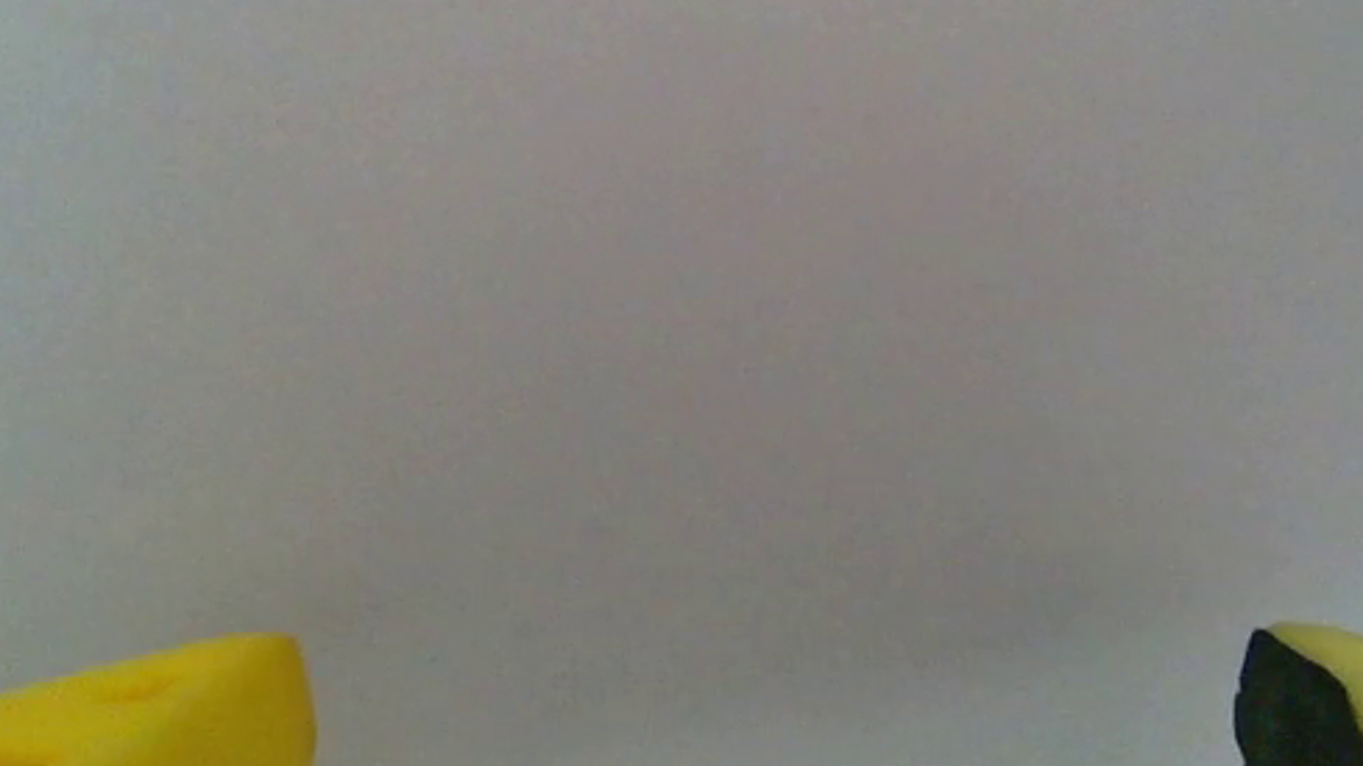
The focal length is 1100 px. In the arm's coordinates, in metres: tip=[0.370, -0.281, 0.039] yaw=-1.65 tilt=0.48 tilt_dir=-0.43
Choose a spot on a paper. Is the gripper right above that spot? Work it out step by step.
Paper: at (770, 277)
Spot straight below the gripper: (725, 603)
Error right in the image ≈ 0.005 m
Error up in the image ≈ 0.035 m
Image right, in the arm's axes = (cos(yaw), sin(yaw)) = (cos(-1.65), sin(-1.65)) = (-0.079, -0.997)
Image up, in the arm's axes = (-sin(yaw), cos(yaw)) = (0.997, -0.079)
Move = error right · image right + error up · image up = 0.005 · (-0.079, -0.997) + 0.035 · (0.997, -0.079) = (0.035, -0.008) m
Goal = tip + move = (0.370, -0.281) + (0.035, -0.008) = (0.405, -0.289) m
Distance to move = √(0.035² + (-0.008)²) = 0.036 m
Lined up (within 0.02 m)? 0.036 ≥ 0.02, so no
